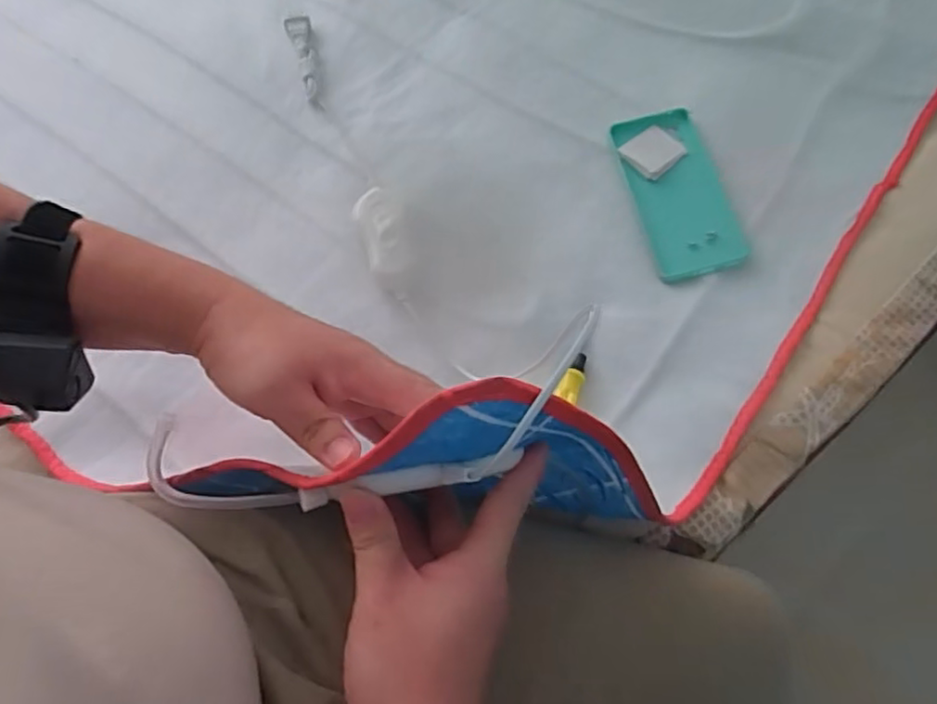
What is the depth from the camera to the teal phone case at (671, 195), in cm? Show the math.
Edges: (652, 114), (709, 274)
Actual size parallel to the image plane ≈ 14.5 cm
Size in pixels = √((709 - 652)² + (274 - 114)²) = 170 px
Focal length ≈ 650 px
Distance = focal length × actual size / size in pixels = 650 × 14.5 / 170 = 55.4 cm
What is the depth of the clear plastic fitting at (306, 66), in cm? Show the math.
Edges: (295, 15), (318, 107)
Actual size parallel to the image plane ≈ 9.2 cm
Size in pixels = √((318 - 295)² + (107 - 15)²) = 95 px
Distance = focal length × actual size / size in pixels = 650 × 9.2 / 95 = 62.9 cm
